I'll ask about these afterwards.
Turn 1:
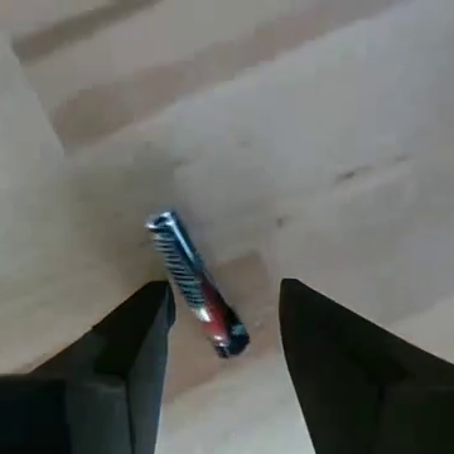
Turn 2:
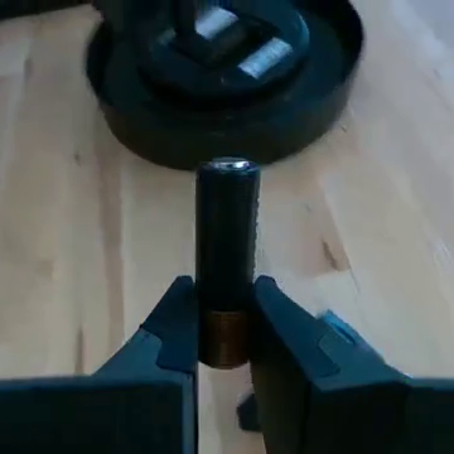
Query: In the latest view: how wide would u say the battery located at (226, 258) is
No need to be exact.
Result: 13 mm.
